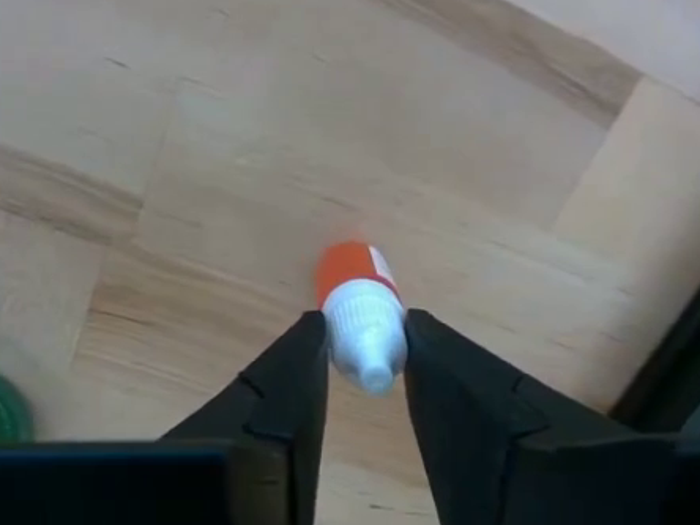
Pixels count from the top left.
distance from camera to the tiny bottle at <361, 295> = 10.6 centimetres
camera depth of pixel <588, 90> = 12.1 centimetres
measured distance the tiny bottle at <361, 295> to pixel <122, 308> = 6.7 centimetres
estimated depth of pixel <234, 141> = 11.8 centimetres
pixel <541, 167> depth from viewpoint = 12.7 centimetres
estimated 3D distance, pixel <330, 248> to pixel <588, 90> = 7.1 centimetres
